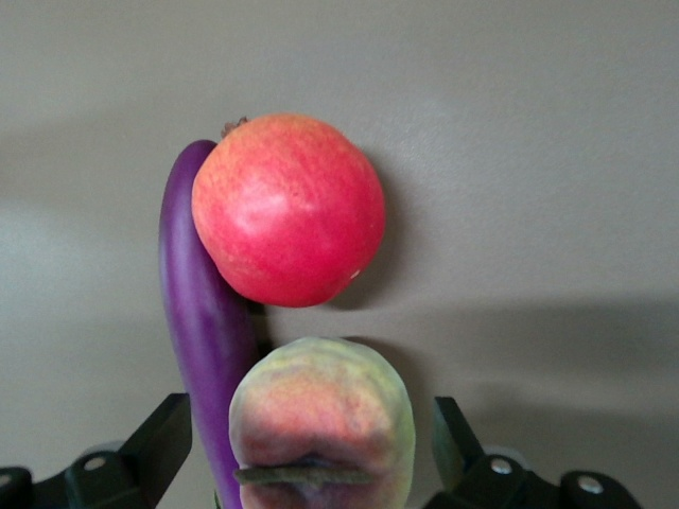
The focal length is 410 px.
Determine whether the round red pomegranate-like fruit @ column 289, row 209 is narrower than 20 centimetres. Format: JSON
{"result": true}
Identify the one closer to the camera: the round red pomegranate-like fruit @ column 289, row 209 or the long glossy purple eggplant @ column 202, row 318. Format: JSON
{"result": "round red pomegranate-like fruit"}
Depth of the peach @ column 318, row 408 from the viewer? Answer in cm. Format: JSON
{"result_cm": 14.9}
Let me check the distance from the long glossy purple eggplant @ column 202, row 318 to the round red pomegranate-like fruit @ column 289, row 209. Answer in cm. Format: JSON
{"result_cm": 7.2}
